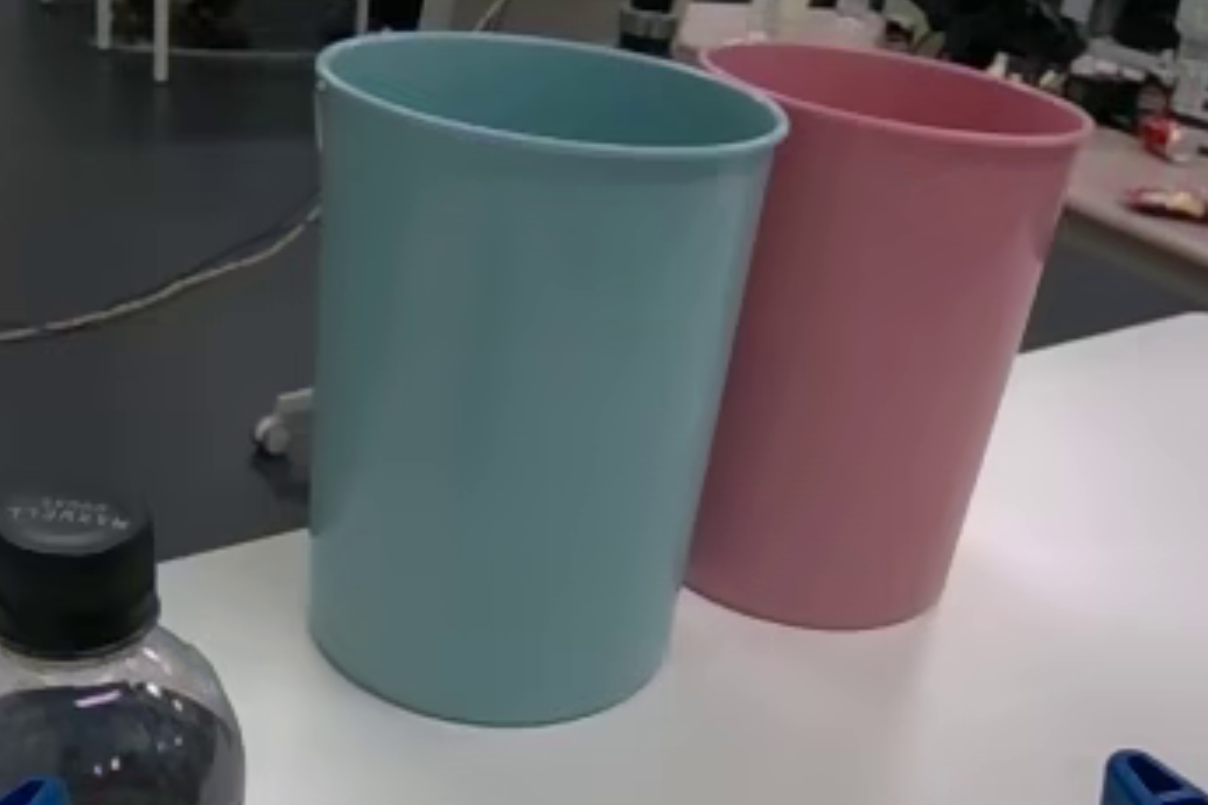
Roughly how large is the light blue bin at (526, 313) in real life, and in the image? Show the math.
Real span ≈ 26.5 cm
Opposite edges: (540, 723), (552, 44)
Span in the image = sqrt((552 - 540)^2 + (723 - 44)^2) = 679 px
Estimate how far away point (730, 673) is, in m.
0.559
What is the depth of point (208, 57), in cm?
505.6
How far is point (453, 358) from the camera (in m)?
0.441
